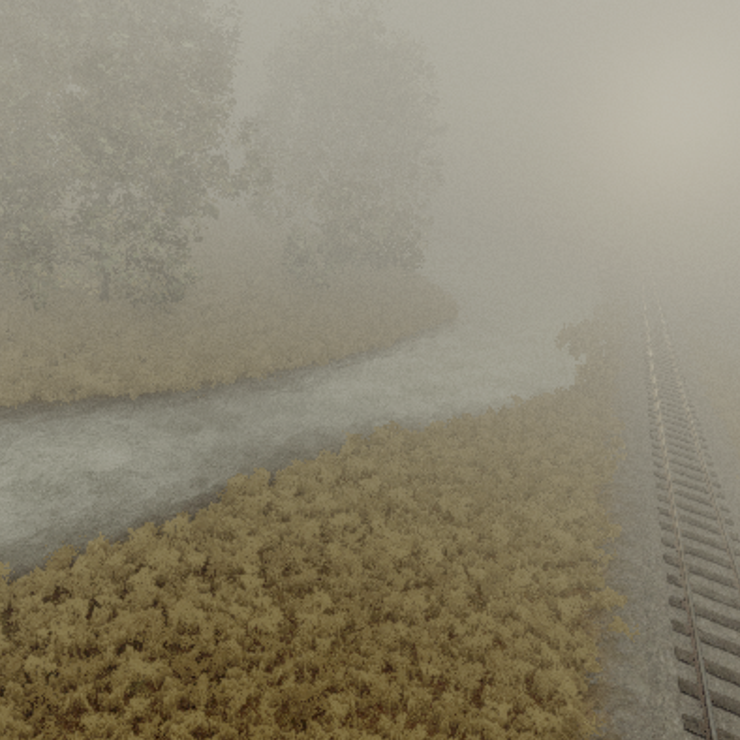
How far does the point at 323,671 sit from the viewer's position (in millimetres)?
11867

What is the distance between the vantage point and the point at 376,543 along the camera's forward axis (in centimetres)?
1586

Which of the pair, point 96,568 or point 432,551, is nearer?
point 96,568

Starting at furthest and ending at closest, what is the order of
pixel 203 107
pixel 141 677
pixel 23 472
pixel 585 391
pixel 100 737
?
pixel 585 391, pixel 203 107, pixel 23 472, pixel 141 677, pixel 100 737

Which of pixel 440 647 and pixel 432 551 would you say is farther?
pixel 432 551

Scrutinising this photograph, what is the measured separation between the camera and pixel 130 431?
19824 mm

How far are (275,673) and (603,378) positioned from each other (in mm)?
25620

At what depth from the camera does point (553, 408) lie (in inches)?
1099

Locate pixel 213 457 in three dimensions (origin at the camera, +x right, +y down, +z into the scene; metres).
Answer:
(-4.82, 2.68, 19.24)

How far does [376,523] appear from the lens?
1649 centimetres

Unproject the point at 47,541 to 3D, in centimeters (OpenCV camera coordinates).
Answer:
(-735, 392, 1454)

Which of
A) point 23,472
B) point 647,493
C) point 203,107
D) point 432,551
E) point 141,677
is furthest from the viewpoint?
point 203,107

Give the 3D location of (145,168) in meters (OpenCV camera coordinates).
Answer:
(-8.84, -8.08, 24.20)

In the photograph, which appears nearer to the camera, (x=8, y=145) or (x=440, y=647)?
(x=440, y=647)

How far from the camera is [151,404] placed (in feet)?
70.9

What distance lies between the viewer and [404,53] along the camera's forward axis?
34.8 m

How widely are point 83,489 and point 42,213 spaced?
13.3 metres

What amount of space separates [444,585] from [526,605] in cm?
214

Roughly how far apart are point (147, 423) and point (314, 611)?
10.1 m

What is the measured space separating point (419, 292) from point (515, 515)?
29543mm
